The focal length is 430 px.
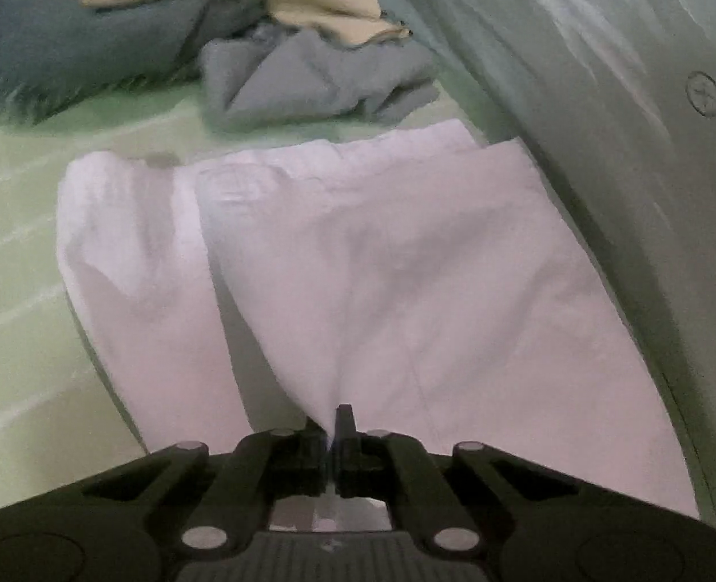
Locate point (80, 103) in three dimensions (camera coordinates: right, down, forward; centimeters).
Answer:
(-15.8, -11.0, 19.0)

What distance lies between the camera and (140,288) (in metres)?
0.147

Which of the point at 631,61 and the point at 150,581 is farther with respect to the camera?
the point at 631,61

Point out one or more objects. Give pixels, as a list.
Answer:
- white garment [360,268]

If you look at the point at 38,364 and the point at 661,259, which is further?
the point at 661,259

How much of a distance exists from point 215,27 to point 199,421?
208mm

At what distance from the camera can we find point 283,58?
23.1cm

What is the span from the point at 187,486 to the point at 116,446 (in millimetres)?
87

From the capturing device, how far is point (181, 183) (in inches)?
6.76

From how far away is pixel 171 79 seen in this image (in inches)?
8.21

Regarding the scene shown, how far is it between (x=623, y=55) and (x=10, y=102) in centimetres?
37.3

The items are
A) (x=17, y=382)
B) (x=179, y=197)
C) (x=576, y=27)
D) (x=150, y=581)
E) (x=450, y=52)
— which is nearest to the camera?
(x=150, y=581)

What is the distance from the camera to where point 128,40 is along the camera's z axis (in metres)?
0.164

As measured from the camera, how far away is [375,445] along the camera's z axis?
0.327 feet

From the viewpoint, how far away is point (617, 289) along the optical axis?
0.285m

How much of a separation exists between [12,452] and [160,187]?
0.127 m

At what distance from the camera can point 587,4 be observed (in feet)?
0.698

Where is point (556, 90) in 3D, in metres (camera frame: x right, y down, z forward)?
(0.152, -0.151, 0.271)
